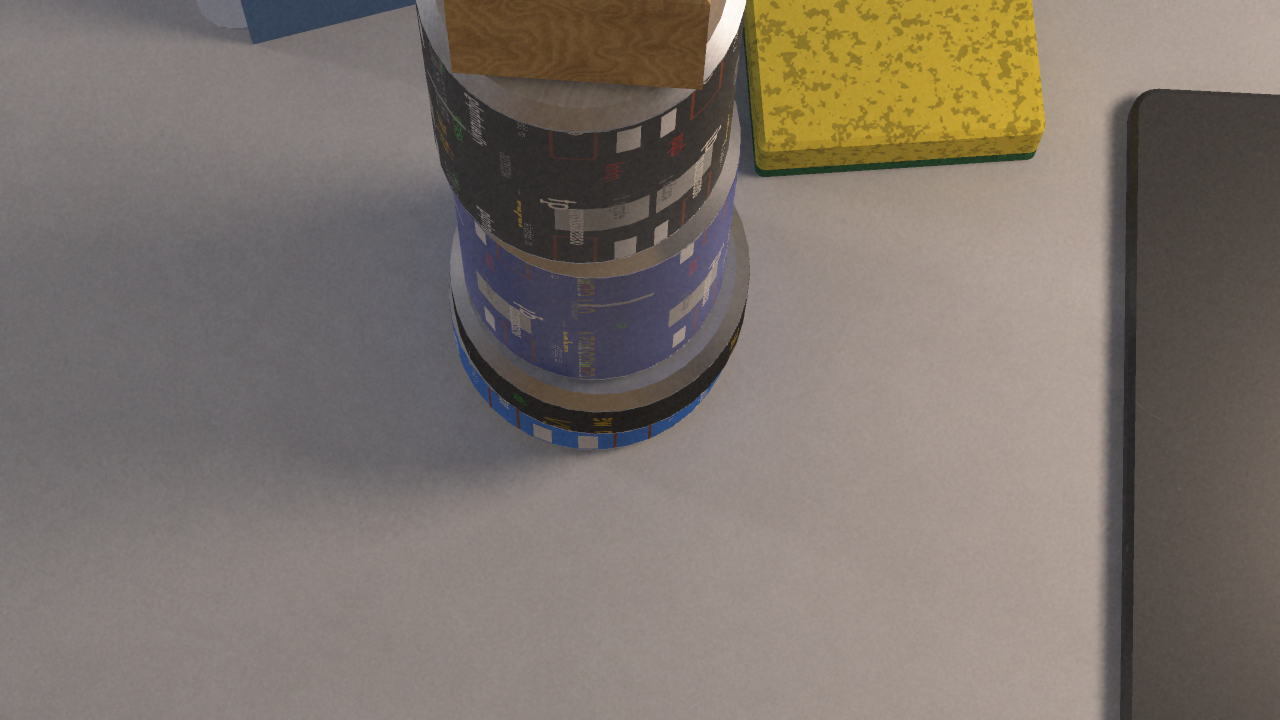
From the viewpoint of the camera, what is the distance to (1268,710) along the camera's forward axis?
3.236ft

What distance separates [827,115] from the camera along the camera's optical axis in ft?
3.328

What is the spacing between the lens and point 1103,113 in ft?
3.428

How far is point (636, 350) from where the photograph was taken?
3.023ft

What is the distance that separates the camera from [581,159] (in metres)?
0.759

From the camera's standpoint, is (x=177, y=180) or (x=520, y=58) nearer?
(x=520, y=58)

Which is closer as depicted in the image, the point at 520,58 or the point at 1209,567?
the point at 520,58

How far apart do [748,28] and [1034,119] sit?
0.090 metres

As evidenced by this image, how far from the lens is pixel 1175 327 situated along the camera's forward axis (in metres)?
1.015

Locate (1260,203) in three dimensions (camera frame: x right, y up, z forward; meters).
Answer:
(0.188, 0.047, 1.026)

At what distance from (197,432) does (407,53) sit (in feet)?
0.442

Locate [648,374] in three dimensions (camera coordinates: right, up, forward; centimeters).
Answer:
(0.2, -0.4, 94.9)

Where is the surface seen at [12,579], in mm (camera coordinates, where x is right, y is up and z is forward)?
(-185, -65, 1003)

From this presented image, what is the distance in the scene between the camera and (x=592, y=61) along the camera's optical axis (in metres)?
0.724

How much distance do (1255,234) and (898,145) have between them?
4.39 inches

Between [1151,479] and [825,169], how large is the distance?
0.137 m

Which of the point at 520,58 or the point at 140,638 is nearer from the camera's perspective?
the point at 520,58

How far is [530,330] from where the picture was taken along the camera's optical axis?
909 millimetres

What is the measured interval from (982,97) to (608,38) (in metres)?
0.326

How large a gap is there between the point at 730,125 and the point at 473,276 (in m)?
0.116

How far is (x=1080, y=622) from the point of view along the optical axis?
1.004m
